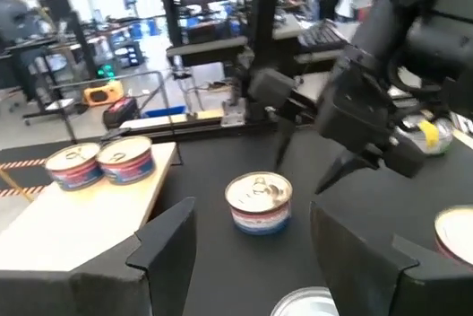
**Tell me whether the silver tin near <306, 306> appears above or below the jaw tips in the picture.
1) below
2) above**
1) below

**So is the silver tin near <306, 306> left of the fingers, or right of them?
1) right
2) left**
1) right

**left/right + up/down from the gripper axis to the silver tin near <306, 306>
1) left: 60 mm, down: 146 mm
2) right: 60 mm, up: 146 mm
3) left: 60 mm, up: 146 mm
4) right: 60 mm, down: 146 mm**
4) right: 60 mm, down: 146 mm

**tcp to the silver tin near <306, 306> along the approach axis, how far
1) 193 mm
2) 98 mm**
2) 98 mm

